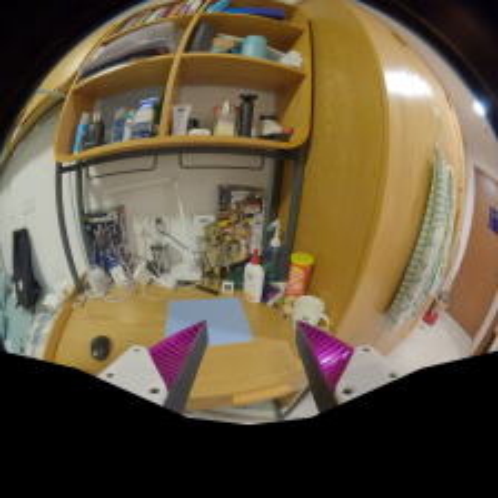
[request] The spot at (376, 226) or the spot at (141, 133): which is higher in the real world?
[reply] The spot at (141, 133)
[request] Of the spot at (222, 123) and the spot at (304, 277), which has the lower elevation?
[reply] The spot at (304, 277)
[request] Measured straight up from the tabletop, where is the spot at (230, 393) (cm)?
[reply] 0.0 centimeters
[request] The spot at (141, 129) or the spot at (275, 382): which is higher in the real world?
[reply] The spot at (141, 129)
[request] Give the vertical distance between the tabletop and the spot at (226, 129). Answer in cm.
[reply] 56.3 centimeters
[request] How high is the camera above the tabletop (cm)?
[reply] 47.8 centimeters
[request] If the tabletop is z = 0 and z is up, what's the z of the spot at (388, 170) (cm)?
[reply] 51.0 centimeters
